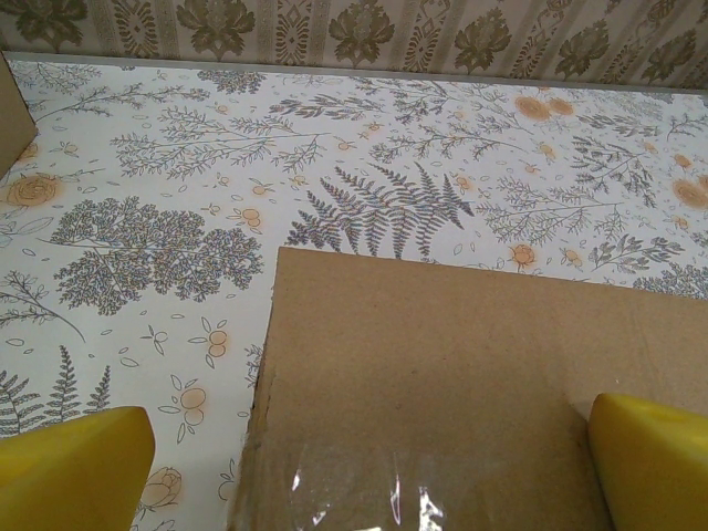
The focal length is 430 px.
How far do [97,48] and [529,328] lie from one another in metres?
0.465

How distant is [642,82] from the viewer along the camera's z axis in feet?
1.923

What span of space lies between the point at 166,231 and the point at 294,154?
0.122 metres

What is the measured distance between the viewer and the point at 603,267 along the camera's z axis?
35.3cm

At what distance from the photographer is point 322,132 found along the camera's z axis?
0.375 metres

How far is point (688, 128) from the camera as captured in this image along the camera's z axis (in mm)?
511

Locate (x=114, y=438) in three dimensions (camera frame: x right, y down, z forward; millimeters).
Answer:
(-47, 33, 82)

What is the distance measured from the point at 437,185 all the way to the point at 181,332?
23.2 centimetres

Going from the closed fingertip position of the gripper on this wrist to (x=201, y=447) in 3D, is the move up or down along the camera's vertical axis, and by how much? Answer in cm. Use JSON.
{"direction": "down", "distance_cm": 5.9}

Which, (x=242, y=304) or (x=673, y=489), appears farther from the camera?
(x=242, y=304)

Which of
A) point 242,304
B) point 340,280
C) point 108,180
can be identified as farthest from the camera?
point 108,180

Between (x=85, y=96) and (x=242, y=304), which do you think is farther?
(x=85, y=96)

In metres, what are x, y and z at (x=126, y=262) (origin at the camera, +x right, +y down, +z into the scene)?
(-0.145, -0.002, 0.270)

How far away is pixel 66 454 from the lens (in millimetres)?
71

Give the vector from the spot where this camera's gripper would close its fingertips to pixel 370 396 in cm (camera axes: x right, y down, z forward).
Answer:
(0.1, -1.0, -1.2)

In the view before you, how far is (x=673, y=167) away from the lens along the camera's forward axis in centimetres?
45.8

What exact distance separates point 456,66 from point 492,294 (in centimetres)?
47.2

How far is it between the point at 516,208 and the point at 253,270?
0.748 ft

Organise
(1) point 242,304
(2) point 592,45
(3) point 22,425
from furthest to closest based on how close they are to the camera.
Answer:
(2) point 592,45
(1) point 242,304
(3) point 22,425

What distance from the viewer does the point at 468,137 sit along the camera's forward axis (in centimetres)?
41.3

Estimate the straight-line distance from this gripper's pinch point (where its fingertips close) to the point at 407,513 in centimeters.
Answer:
2.0

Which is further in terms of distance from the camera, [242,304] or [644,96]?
[644,96]

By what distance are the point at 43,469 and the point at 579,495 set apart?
9.8 cm

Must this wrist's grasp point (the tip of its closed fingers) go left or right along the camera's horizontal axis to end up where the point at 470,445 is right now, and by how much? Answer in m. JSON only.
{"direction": "right", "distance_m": 0.021}

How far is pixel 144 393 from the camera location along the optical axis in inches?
9.04

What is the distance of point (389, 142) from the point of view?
386mm

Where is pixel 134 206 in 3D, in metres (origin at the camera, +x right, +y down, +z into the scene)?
(-0.153, -0.041, 0.294)
